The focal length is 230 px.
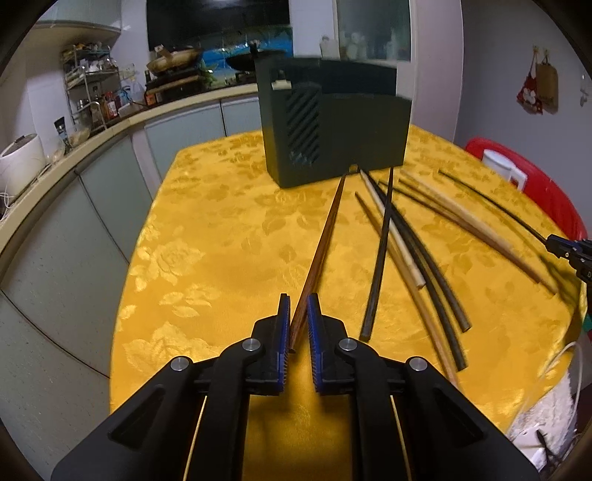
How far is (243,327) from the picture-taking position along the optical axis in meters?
0.150

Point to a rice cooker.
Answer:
[20,157]

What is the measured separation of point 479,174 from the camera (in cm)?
32.4

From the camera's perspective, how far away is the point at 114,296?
0.553 m

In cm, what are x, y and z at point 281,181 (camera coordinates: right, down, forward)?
(-1.8, -8.0, 27.7)

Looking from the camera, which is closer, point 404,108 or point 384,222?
point 384,222

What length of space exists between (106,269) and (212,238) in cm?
61.2

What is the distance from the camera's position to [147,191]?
0.940 m

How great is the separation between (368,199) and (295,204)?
8.7 cm

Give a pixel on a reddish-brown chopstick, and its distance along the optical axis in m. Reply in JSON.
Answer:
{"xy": [325, 236], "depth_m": 0.211}

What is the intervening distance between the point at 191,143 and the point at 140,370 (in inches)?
39.60

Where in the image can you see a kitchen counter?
[111, 125]

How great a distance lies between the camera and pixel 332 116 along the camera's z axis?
9.27 inches

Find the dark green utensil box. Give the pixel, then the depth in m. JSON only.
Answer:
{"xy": [333, 125], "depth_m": 0.245}

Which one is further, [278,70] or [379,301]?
[278,70]

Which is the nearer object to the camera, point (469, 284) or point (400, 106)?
point (469, 284)

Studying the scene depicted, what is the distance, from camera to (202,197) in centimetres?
28.7

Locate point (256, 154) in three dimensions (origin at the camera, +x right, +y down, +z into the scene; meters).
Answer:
(-0.070, -0.164, 0.384)

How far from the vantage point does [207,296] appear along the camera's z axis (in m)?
0.171

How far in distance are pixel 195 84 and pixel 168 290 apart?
3.752 feet

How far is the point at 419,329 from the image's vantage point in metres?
0.138
